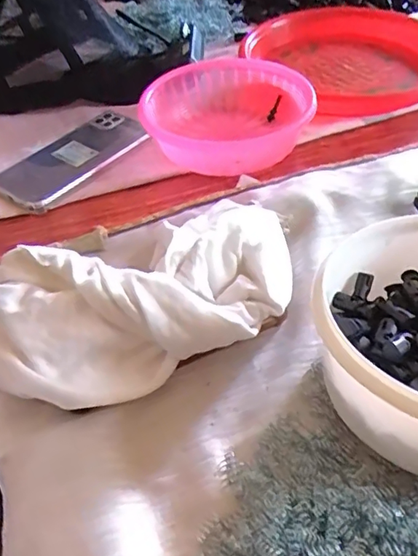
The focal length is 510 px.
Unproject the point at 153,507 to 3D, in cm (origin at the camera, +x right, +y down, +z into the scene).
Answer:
(-3.1, 13.0, 29.0)

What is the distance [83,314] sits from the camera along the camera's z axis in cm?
33.0

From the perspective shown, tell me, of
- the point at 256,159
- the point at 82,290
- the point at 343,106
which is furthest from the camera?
the point at 343,106

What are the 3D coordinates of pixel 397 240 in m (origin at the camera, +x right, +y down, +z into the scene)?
(0.126, -0.025, 0.339)

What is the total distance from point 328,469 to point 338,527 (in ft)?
0.122

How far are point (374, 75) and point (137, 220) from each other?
0.347m

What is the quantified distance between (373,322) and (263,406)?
88 mm

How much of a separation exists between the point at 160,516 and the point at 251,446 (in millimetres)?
65

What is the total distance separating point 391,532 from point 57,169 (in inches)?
19.46

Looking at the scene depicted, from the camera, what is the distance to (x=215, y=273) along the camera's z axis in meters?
0.345

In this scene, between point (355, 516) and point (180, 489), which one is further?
point (180, 489)

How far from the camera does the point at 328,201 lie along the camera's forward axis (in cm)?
44.0

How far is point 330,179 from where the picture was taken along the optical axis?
1.533 ft

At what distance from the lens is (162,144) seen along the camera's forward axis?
530 millimetres

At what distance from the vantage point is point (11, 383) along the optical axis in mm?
335

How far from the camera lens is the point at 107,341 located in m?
0.325

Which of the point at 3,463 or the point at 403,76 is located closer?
the point at 3,463

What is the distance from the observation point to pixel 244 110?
0.619 metres

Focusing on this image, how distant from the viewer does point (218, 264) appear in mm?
348

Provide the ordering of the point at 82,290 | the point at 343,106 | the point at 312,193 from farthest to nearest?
1. the point at 343,106
2. the point at 312,193
3. the point at 82,290

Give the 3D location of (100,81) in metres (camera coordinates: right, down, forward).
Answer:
(-0.144, -0.261, 0.691)

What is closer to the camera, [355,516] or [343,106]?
[355,516]

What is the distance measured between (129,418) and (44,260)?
125 mm
